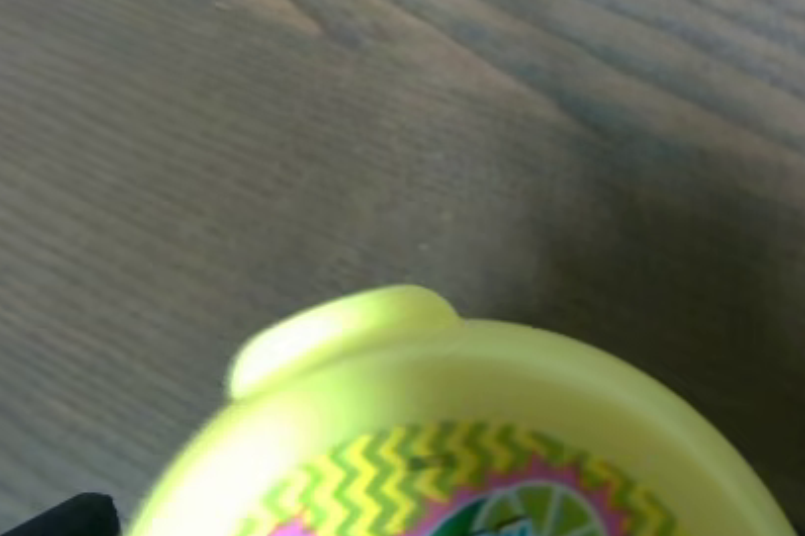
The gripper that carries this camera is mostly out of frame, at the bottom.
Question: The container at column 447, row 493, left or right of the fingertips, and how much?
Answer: 5 mm to the right

